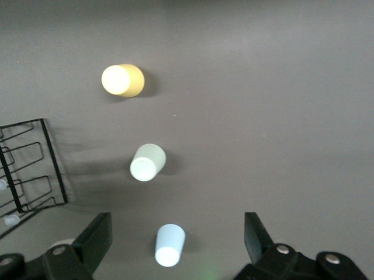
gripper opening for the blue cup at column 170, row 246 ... 7 centimeters
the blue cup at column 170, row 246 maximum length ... 11 centimeters
